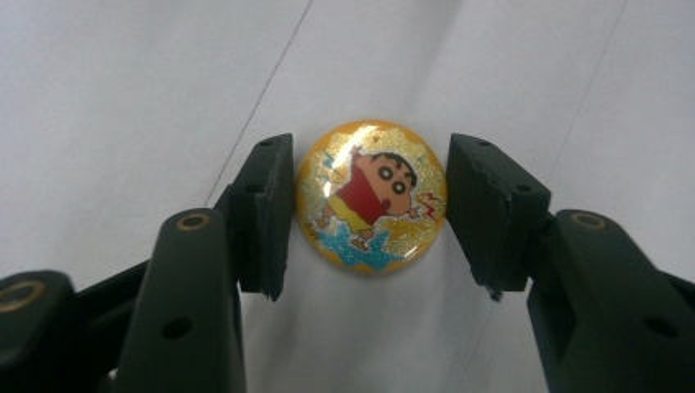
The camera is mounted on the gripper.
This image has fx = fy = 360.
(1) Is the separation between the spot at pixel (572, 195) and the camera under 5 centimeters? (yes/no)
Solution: No
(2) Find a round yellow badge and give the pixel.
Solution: (372, 197)
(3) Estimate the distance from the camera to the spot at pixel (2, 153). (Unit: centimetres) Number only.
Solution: 10.5
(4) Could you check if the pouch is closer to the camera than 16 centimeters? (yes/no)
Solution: No pouch in this image
